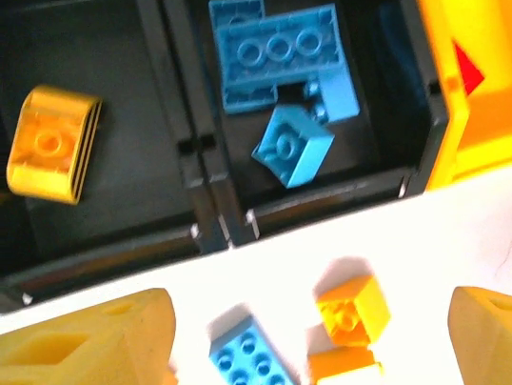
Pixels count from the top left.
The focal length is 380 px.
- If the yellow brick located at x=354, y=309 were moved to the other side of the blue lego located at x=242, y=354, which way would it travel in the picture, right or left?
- left
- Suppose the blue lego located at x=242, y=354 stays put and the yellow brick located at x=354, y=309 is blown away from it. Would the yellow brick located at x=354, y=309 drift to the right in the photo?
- yes
